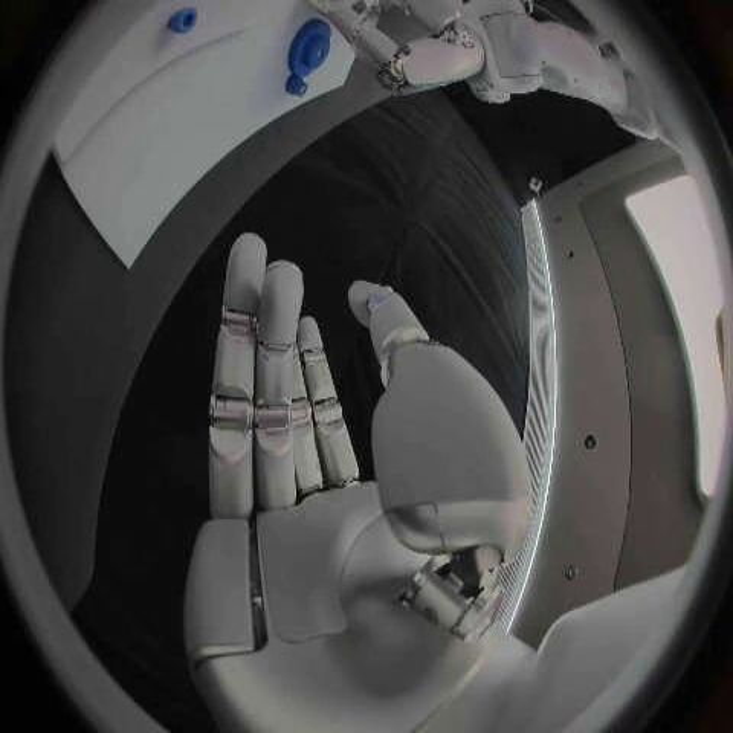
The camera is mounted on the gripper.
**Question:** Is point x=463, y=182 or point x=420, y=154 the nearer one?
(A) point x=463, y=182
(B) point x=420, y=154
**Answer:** B

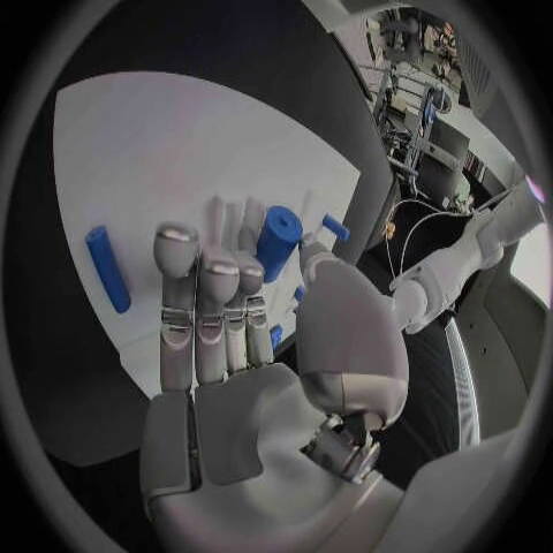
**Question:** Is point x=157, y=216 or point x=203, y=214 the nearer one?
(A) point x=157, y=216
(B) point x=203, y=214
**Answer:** A

